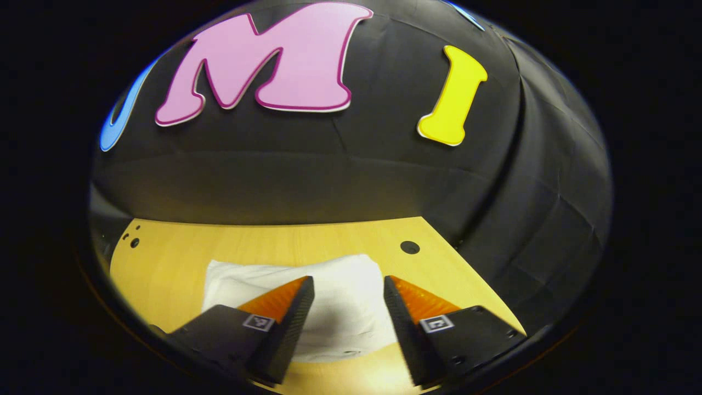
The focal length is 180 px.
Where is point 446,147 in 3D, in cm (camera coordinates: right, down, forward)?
(20.6, -13.1, 32.4)

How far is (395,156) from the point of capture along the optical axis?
0.31 metres

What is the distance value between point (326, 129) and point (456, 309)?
0.29 m

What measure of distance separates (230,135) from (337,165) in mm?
196

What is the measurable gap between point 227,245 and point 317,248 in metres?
0.23

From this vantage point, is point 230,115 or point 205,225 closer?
point 230,115

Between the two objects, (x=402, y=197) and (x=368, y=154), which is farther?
(x=402, y=197)

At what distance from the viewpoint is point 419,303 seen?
0.09m

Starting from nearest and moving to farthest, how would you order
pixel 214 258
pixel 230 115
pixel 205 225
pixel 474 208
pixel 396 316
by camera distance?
pixel 396 316, pixel 230 115, pixel 214 258, pixel 205 225, pixel 474 208

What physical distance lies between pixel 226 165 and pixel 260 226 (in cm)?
23.3

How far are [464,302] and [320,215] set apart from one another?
1.360 ft

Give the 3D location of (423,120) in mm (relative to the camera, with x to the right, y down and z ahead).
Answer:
(131, -164, 268)

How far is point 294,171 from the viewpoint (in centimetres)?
29.4

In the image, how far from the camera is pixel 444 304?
80 mm

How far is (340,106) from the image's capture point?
0.23 metres

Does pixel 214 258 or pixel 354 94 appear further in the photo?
pixel 214 258

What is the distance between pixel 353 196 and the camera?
1.222 feet

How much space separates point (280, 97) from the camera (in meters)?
0.19

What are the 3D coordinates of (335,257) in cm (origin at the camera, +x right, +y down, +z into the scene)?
(-3.3, 14.2, 36.9)

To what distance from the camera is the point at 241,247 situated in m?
0.35

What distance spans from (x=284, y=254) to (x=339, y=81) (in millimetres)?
389

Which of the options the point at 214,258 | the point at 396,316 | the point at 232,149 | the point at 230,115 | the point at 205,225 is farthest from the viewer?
the point at 205,225

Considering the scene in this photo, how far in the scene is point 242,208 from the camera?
1.079ft
